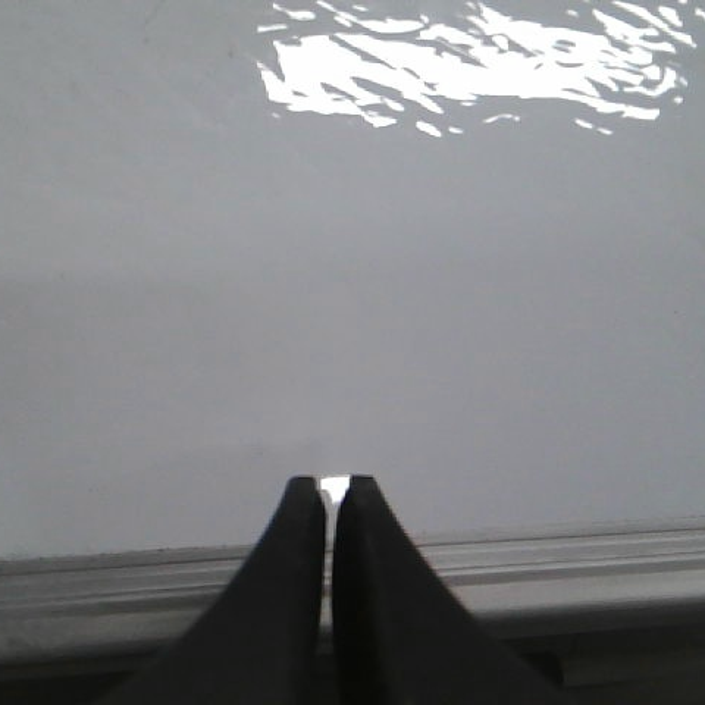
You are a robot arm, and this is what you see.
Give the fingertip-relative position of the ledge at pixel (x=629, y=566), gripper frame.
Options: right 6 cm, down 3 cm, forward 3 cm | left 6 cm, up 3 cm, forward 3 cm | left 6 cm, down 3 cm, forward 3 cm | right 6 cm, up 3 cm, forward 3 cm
right 6 cm, down 3 cm, forward 3 cm
